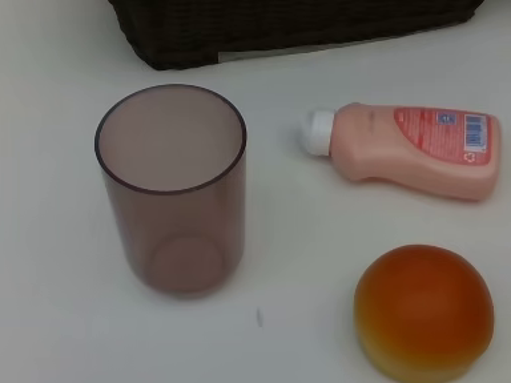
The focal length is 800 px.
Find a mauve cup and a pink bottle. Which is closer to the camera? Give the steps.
Mauve cup: pixel (170, 144), depth ~ 39.1 cm
Pink bottle: pixel (437, 150), depth ~ 44.8 cm
Compare the depths: 39.1 < 44.8
Closer to the camera: mauve cup
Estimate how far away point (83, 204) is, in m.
0.467
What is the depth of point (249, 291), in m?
0.433
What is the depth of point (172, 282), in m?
0.410
